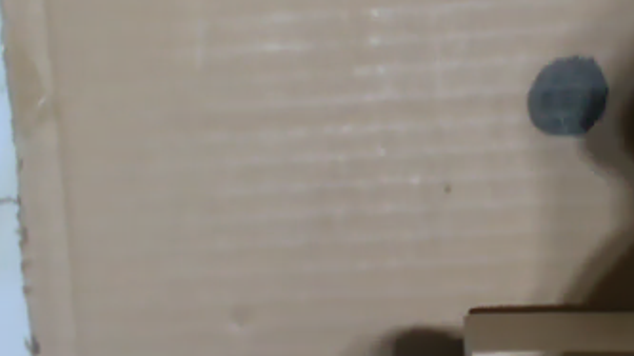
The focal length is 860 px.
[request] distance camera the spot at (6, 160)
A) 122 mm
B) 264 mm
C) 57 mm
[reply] B)
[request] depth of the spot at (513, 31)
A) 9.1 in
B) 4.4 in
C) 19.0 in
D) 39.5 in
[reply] A)
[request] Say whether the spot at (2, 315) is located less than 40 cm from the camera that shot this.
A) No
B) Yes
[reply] B)
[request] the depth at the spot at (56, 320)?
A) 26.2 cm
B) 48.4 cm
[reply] A)
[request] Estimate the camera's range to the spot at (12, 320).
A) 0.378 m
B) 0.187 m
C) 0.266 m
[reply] C)
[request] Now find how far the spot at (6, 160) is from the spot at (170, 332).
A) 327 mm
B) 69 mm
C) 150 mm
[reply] B)
